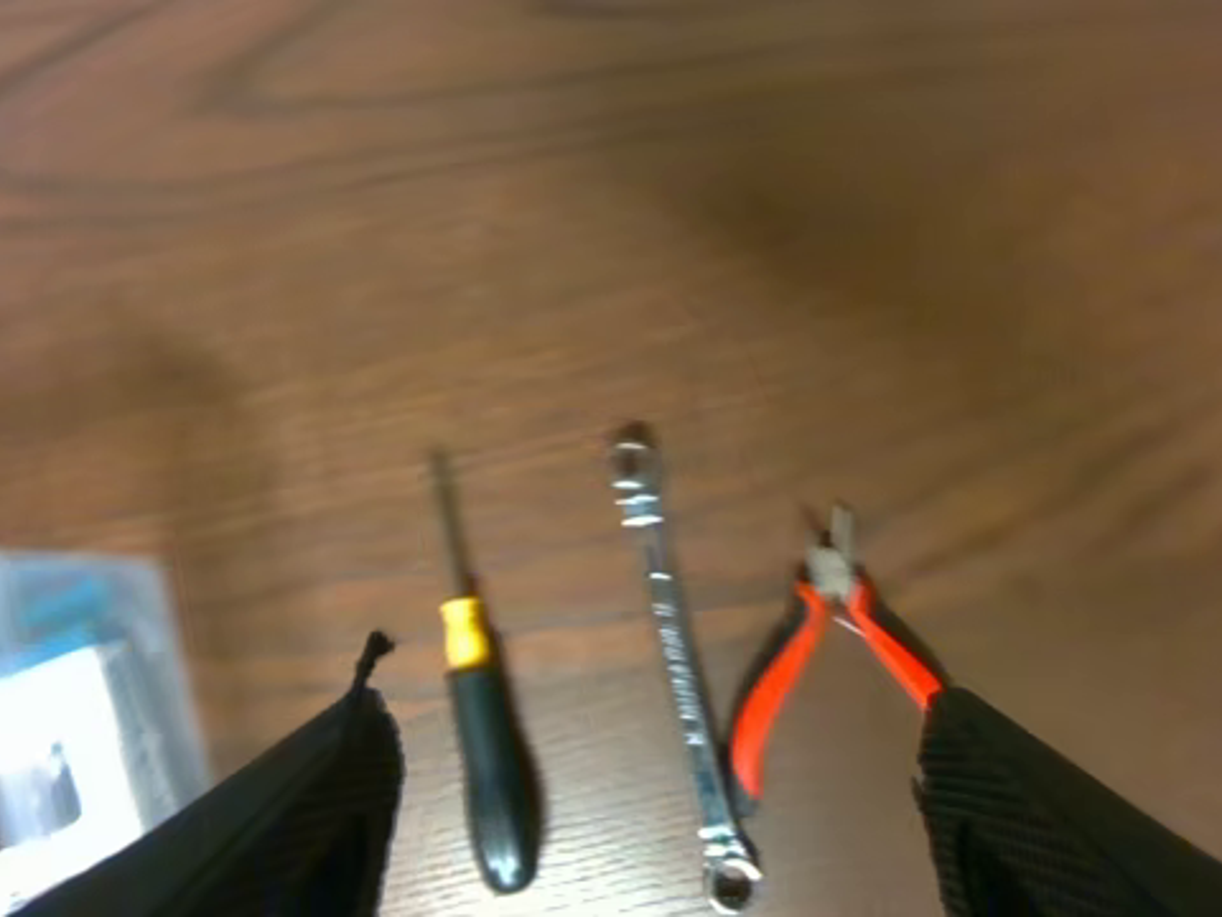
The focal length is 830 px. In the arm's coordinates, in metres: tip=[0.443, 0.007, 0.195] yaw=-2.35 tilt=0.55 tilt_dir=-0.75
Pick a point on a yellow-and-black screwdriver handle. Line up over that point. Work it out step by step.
Yellow-and-black screwdriver handle: at (500, 785)
Where the gripper would land: (669, 622)
Offset right in the image: about -0.058 m
Offset up in the image: about -0.054 m
Image right, in the arm's axes = (cos(yaw), sin(yaw)) = (cos(-2.35), sin(-2.35)) = (-0.703, -0.711)
Image up, in the arm's axes = (-sin(yaw), cos(yaw)) = (0.711, -0.703)
Move = offset right * image right + offset up * image up = -0.058 * (-0.703, -0.711) + (-0.054) * (0.711, -0.703) = (0.002, 0.079) m
Target = tip + move = (0.443, 0.007) + (0.002, 0.079) = (0.445, 0.086) m
Distance to move = sqrt(0.002^2 + 0.079^2) = 0.079 m
Lined up before moving (within 0.02 m)? 0.079 >= 0.02, so no
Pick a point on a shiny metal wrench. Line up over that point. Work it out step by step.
Shiny metal wrench: at (731, 877)
Where the gripper would land: (669, 622)
Offset right in the image: about 0.022 m
Offset up in the image: about -0.089 m
Image right, in the arm's axes = (cos(yaw), sin(yaw)) = (cos(-2.35), sin(-2.35)) = (-0.703, -0.711)
Image up, in the arm's axes = (-sin(yaw), cos(yaw)) = (0.711, -0.703)
Move = offset right * image right + offset up * image up = 0.022 * (-0.703, -0.711) + (-0.089) * (0.711, -0.703) = (-0.079, 0.047) m
Target = tip + move = (0.443, 0.007) + (-0.079, 0.047) = (0.364, 0.054) m
Distance to move = sqrt((-0.079)^2 + 0.047^2) = 0.092 m
Lined up before moving (within 0.02 m)? 0.092 >= 0.02, so no
